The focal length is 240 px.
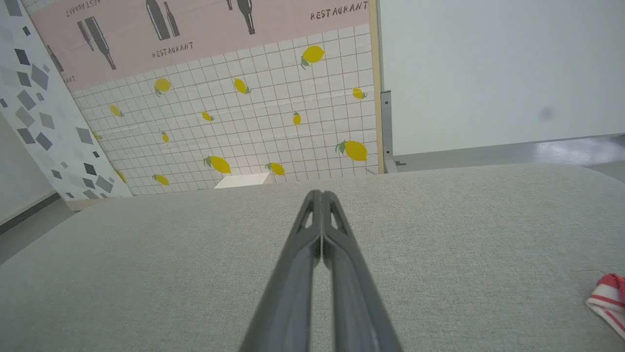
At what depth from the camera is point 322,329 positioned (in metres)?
0.205

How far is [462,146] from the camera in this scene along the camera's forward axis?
1.054 m

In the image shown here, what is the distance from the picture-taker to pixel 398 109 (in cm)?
101.8

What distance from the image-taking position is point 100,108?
101.7 centimetres

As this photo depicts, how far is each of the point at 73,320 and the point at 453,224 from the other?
456mm

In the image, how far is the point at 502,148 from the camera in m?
1.030

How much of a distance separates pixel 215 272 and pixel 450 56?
1041mm

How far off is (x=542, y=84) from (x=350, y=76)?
75.2 cm

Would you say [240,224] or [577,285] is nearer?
[577,285]

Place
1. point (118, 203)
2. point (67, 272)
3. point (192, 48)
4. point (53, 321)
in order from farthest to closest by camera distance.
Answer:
point (192, 48), point (118, 203), point (67, 272), point (53, 321)

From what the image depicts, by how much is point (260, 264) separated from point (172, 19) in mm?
916

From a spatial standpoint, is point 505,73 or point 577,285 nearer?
point 577,285

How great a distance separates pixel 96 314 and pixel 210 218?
0.177 metres

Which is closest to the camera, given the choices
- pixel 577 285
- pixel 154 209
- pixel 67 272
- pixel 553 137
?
pixel 577 285

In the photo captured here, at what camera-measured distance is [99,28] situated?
84.3 centimetres

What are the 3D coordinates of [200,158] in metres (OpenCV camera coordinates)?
(-0.499, -0.070, 1.071)

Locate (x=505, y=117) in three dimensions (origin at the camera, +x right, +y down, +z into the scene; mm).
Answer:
(784, -233, 967)

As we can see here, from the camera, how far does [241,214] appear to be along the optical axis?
0.389 meters

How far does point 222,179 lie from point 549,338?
1082 millimetres

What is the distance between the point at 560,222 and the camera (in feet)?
0.858

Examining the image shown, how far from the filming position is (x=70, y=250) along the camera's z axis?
1.297 feet

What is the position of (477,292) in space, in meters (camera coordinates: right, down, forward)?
(0.145, 0.104, 0.210)

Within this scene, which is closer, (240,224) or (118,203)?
(240,224)
